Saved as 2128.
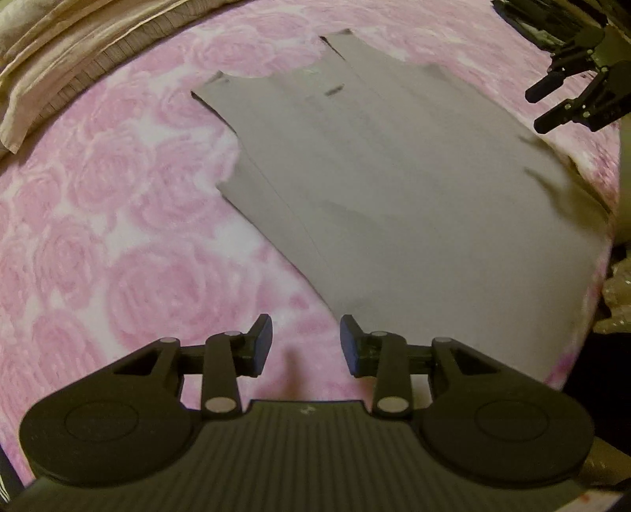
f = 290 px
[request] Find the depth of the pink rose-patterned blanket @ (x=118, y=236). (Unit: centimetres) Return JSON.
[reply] {"result_cm": 26.6}
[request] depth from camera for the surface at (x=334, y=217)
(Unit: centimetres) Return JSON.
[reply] {"result_cm": 26.4}
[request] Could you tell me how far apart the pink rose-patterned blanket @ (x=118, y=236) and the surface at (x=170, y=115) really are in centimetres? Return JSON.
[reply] {"result_cm": 17.3}
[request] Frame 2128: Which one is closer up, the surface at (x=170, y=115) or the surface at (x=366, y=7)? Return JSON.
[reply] {"result": "surface at (x=170, y=115)"}
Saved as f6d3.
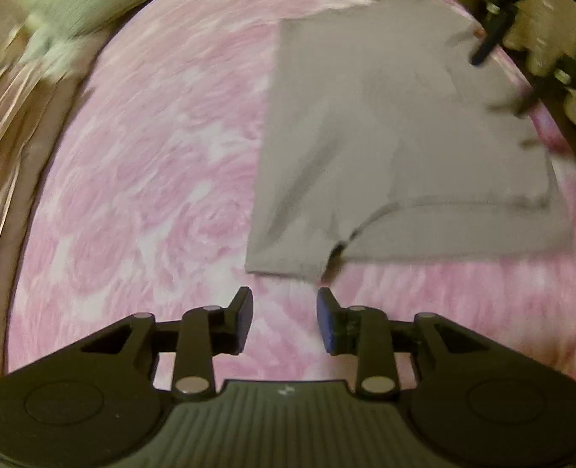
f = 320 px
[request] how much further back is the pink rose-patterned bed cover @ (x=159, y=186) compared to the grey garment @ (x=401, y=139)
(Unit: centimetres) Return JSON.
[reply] {"result_cm": 9.3}
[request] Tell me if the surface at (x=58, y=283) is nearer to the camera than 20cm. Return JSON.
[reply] {"result": false}
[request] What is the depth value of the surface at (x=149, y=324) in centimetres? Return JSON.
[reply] {"result_cm": 9.0}
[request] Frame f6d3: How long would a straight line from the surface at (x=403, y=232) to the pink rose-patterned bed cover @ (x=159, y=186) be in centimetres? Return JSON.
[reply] {"result_cm": 26.9}
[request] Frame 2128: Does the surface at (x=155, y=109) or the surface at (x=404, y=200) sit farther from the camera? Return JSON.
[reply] {"result": "surface at (x=155, y=109)"}
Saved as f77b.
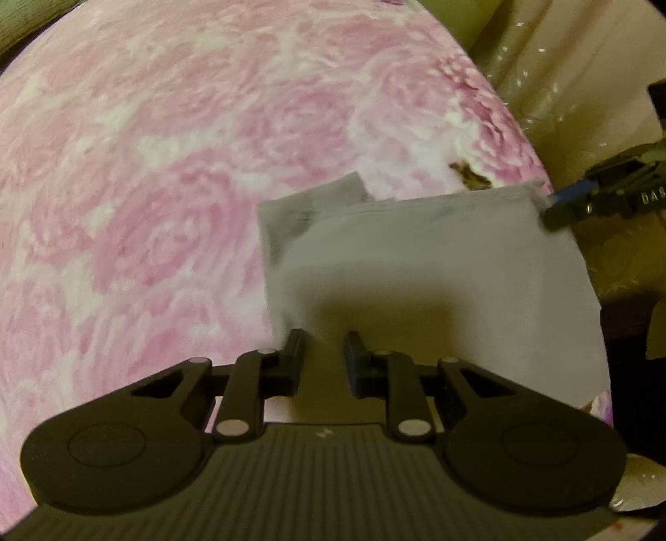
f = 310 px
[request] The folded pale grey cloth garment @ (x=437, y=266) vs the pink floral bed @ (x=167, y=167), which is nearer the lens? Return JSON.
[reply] {"result": "folded pale grey cloth garment"}
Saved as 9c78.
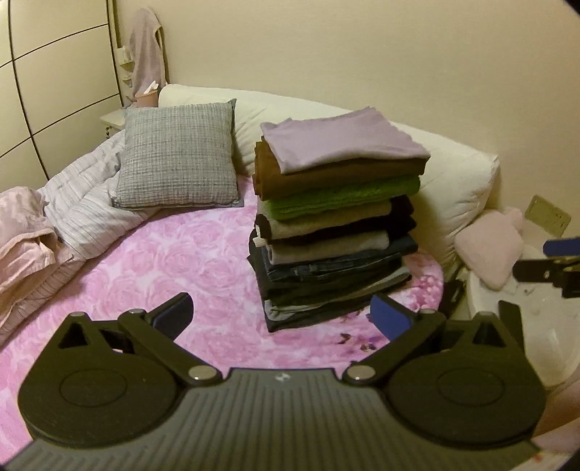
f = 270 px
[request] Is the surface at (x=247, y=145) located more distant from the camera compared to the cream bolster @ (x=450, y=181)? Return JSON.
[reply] {"result": true}
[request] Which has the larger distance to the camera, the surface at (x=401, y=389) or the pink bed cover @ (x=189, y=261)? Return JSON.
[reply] {"result": "pink bed cover @ (x=189, y=261)"}
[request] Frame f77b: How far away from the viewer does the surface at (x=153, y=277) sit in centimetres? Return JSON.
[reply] {"result_cm": 17.3}
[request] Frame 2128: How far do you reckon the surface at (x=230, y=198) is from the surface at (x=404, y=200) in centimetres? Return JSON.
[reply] {"result_cm": 16.6}
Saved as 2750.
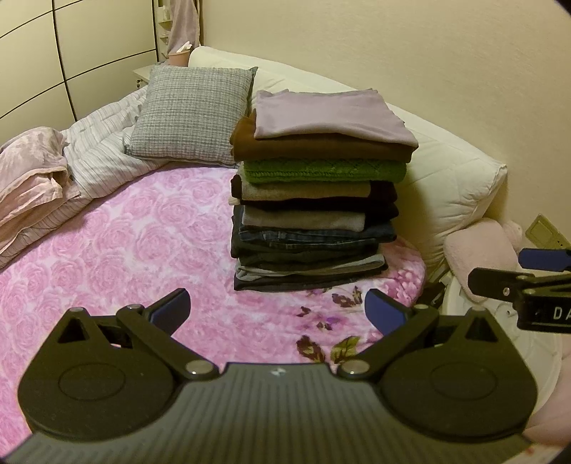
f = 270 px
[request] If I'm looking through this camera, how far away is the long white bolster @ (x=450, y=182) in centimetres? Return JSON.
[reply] {"result_cm": 53.2}
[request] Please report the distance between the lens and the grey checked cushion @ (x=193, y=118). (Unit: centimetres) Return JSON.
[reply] {"result_cm": 77.6}
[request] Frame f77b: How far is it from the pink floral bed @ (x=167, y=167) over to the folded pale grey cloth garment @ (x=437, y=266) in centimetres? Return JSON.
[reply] {"result_cm": 19.5}
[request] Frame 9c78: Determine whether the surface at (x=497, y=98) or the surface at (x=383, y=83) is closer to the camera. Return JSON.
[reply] {"result": "surface at (x=497, y=98)"}
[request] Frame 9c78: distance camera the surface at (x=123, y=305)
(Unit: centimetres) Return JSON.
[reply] {"result_cm": 58.2}
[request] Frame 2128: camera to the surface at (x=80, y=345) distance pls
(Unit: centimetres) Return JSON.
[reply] {"result_cm": 22.5}
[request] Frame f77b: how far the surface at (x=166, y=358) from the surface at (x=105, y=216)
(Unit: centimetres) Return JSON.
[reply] {"result_cm": 11.4}
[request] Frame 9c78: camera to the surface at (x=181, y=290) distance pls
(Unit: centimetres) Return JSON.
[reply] {"result_cm": 62.2}
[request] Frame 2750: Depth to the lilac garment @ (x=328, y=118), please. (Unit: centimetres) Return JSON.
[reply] {"result_cm": 38.3}
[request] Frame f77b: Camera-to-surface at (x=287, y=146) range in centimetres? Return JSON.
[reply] {"result_cm": 20.9}
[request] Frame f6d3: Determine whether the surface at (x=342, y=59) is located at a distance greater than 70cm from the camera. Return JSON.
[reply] {"result": false}
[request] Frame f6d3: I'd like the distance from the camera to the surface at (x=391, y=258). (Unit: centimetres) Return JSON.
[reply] {"result_cm": 22.0}
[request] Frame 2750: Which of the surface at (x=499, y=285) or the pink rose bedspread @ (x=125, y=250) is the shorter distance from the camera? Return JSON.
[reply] {"result": "surface at (x=499, y=285)"}
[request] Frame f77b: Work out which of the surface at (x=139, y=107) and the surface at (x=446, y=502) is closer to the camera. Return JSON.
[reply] {"result": "surface at (x=446, y=502)"}
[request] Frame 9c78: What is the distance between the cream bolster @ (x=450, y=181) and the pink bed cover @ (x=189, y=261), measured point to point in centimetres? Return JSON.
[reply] {"result_cm": 70.4}
